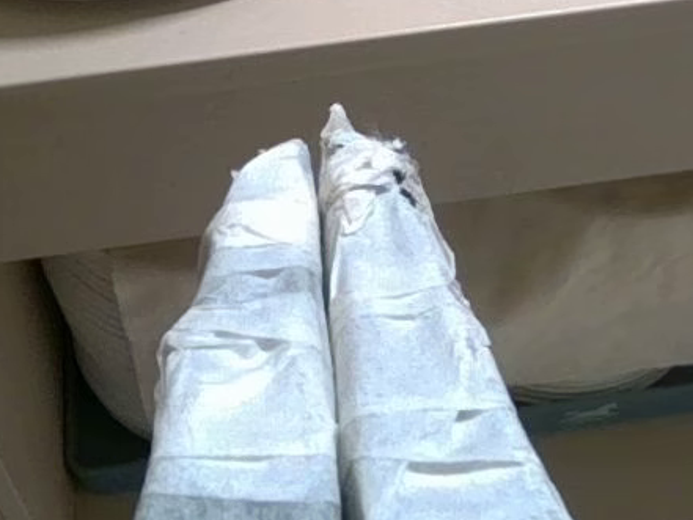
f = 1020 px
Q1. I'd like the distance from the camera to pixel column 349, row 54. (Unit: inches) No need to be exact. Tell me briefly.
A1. Close to 14 in.

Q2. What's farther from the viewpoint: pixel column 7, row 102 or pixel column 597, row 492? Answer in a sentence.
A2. Pixel column 597, row 492 sits farther back.

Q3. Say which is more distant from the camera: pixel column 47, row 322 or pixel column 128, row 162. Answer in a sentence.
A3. Pixel column 47, row 322 is deeper.

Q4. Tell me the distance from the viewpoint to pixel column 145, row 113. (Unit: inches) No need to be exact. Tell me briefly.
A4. Estimated at 14 in.

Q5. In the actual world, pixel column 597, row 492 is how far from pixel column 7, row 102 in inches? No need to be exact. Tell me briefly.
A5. ~22 in

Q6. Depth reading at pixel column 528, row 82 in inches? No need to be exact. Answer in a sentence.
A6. I'd estimate 15 in.

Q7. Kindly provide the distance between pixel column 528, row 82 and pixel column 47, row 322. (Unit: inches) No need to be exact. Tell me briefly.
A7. Somewhere around 17 in.

